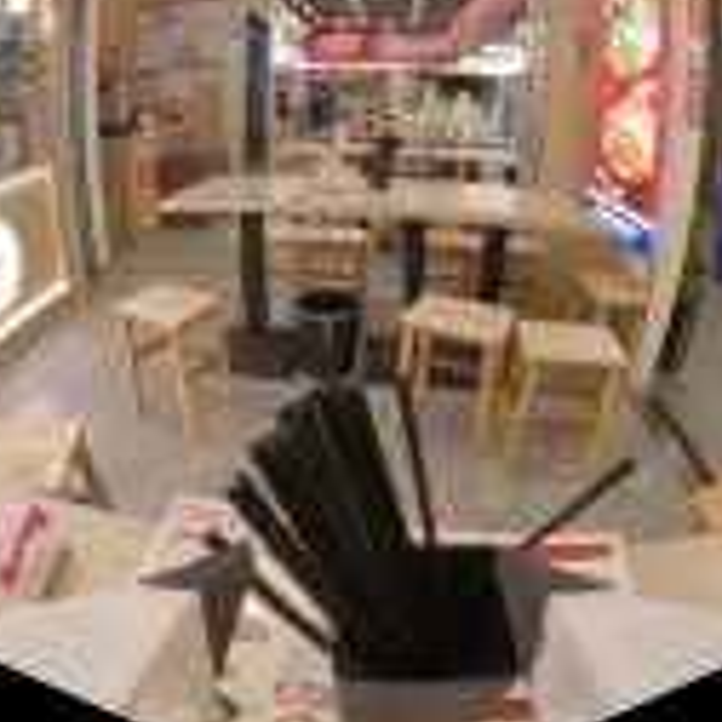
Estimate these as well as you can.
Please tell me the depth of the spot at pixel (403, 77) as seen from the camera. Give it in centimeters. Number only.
614.2
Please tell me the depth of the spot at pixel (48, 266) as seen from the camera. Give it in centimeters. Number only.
239.8
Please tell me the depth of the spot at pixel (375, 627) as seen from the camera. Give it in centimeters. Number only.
22.2
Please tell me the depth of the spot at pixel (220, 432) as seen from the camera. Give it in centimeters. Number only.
173.2
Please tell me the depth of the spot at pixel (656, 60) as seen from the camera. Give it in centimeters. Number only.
142.0
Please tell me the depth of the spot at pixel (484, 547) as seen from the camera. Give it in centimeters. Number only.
25.7
